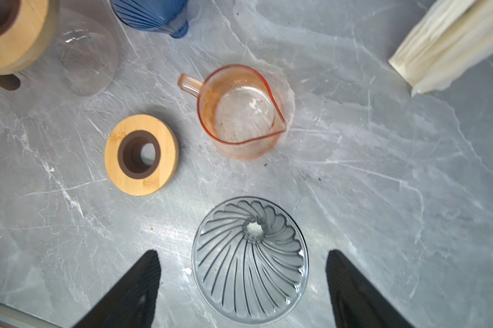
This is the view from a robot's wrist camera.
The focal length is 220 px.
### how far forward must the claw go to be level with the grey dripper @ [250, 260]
119mm

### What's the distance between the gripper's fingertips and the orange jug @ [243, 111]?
220mm

